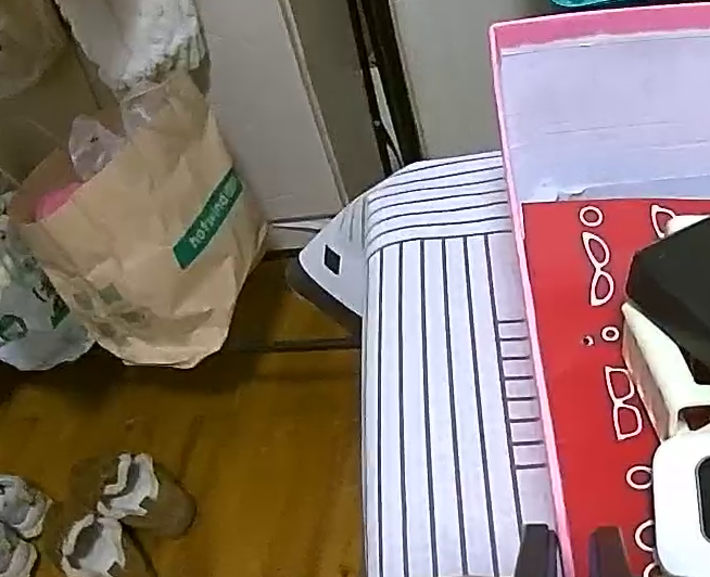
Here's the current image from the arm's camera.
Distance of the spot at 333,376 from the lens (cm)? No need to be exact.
130 cm.
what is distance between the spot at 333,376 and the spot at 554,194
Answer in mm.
963 mm.
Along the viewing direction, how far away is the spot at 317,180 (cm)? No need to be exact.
140 cm.
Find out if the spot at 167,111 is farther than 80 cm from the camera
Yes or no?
Yes.
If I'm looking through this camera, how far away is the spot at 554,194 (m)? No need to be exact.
0.36 m.
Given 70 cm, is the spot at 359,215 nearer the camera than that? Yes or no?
Yes.
